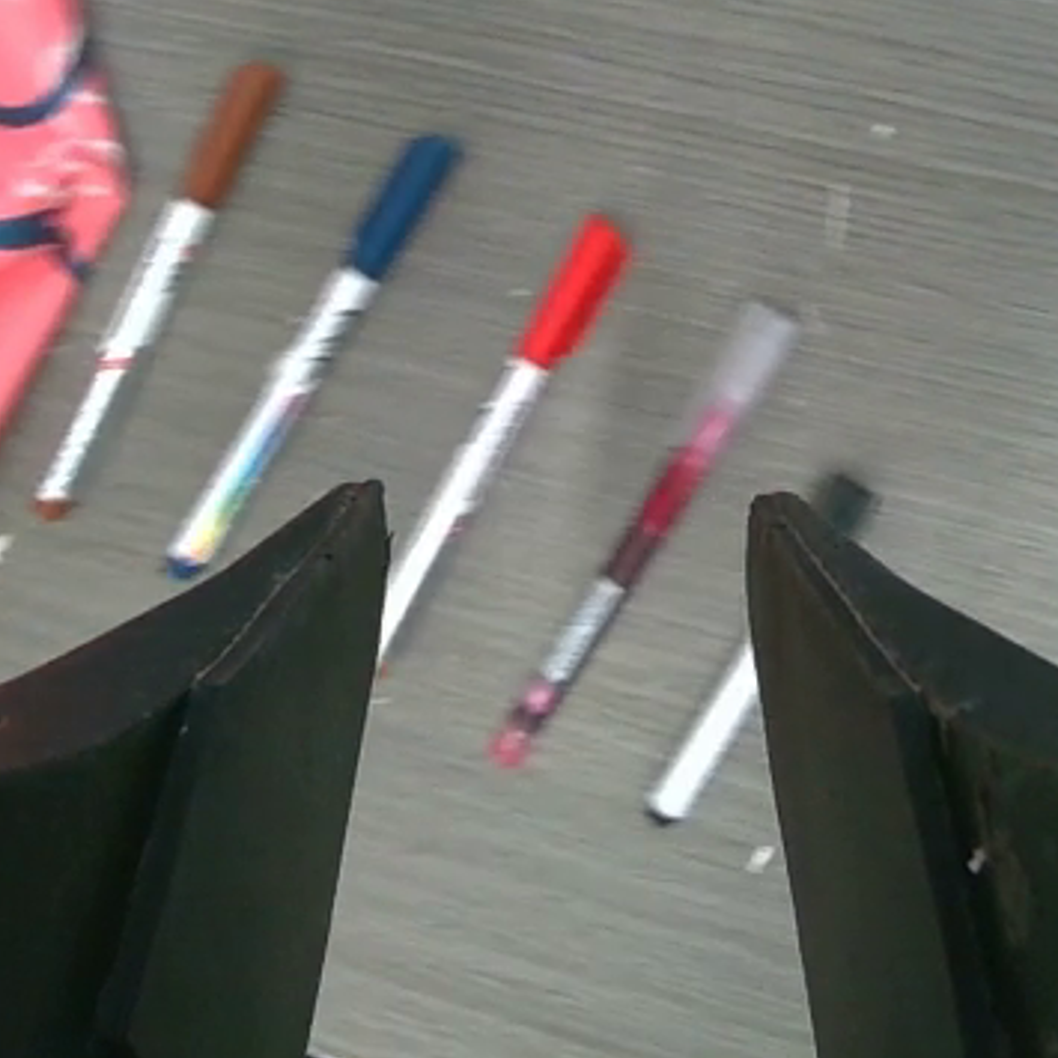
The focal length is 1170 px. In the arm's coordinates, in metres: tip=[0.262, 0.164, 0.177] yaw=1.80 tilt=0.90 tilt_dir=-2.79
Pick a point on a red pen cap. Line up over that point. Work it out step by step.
Red pen cap: at (591, 266)
Going straight down, the gripper lands at: (667, 449)
Offset right in the picture ≈ -0.018 m
Offset up in the picture ≈ 0.047 m
Picture right, in the arm's axes = (cos(yaw), sin(yaw)) = (cos(1.80), sin(1.80)) = (-0.227, 0.974)
Picture up, in the arm's axes = (-sin(yaw), cos(yaw)) = (-0.974, -0.227)
Move = offset right × picture right + offset up × picture up = -0.018 × (-0.227, 0.974) + 0.047 × (-0.974, -0.227) = (-0.042, -0.028) m
Target = tip + move = (0.262, 0.164) + (-0.042, -0.028) = (0.220, 0.136) m
Distance to move = √((-0.042)² + (-0.028)²) = 0.050 m
Lined up before the move (within 0.02 m)? 0.050 ≥ 0.02, so no
